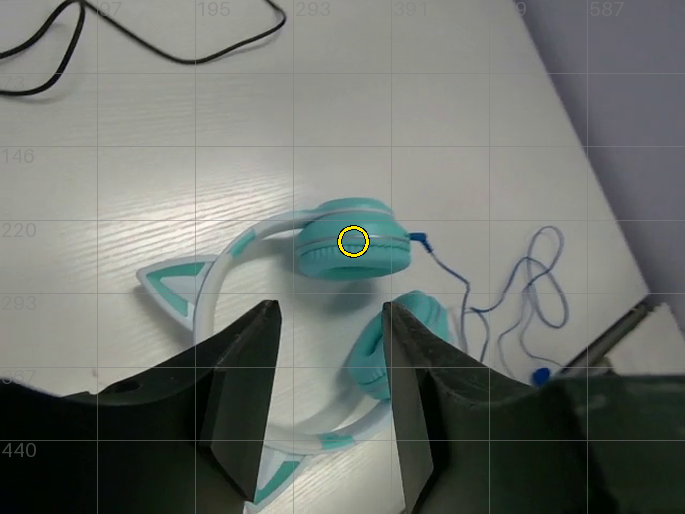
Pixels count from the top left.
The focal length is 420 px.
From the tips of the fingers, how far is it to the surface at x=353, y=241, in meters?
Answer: 0.145
